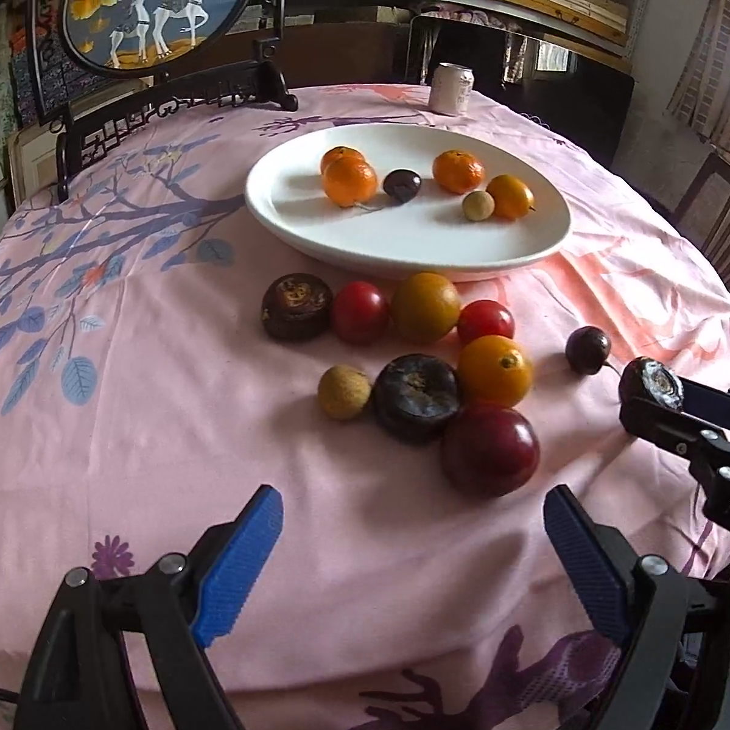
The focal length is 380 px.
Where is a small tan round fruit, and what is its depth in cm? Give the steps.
Position in the image: (345, 388)
Edge pixels: (330, 417), (355, 368)
Span in the image = sqrt((355 - 330)^2 + (417 - 368)^2) = 55 px
Actual span ≈ 2.4 cm
Depth = focal length * actual span / span in the image = 380 * 2.4 / 55 = 16.6 cm
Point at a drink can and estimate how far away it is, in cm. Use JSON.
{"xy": [453, 81], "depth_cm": 43.5}
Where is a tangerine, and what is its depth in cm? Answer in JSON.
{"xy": [457, 171], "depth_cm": 27.3}
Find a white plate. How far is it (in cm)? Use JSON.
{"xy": [419, 234], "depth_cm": 25.0}
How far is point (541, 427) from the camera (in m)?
0.180
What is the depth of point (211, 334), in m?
0.186
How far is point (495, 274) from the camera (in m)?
0.209
